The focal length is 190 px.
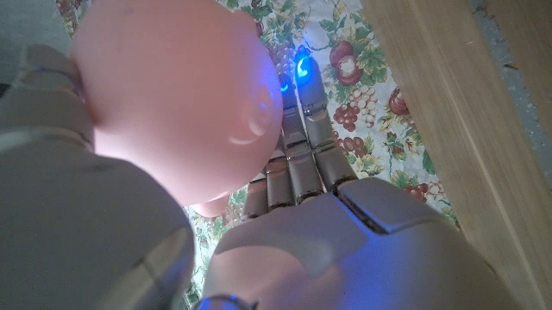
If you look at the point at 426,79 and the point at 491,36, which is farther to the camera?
the point at 426,79

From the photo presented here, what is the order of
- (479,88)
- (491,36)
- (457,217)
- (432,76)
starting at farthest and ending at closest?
(457,217)
(432,76)
(479,88)
(491,36)

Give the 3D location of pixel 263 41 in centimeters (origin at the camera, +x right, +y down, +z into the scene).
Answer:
(-2.1, -28.2, 50.3)

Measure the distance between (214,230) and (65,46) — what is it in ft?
3.881

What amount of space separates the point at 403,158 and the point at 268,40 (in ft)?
1.397

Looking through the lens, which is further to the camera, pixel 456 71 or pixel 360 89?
pixel 360 89

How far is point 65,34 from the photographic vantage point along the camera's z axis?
36.28 inches

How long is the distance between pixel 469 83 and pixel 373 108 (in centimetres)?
21.6

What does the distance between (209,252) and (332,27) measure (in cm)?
67.8

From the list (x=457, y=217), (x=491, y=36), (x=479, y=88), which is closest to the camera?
(x=491, y=36)

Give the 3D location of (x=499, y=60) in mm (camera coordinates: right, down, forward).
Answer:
(226, -90, 192)

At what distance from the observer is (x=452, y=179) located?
0.383 m

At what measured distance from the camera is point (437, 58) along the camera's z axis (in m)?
0.274

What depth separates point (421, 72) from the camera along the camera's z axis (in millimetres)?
326

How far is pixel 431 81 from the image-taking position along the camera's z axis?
1.020ft

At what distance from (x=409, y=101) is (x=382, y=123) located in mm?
65

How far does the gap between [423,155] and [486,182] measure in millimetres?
163

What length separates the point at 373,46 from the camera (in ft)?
1.437

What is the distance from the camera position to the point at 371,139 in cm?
46.5

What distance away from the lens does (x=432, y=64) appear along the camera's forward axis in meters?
0.291

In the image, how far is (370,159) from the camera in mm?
471

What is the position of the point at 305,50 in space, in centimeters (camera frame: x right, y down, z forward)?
(8.4, -24.7, 47.4)

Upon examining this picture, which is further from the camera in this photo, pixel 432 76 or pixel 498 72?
pixel 432 76
